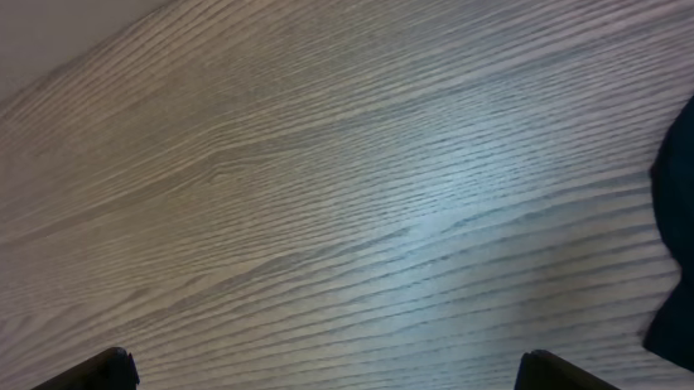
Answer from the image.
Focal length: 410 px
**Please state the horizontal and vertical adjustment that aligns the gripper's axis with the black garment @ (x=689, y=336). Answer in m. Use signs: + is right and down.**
(0.206, 0.084)

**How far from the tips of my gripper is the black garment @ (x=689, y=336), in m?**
0.249

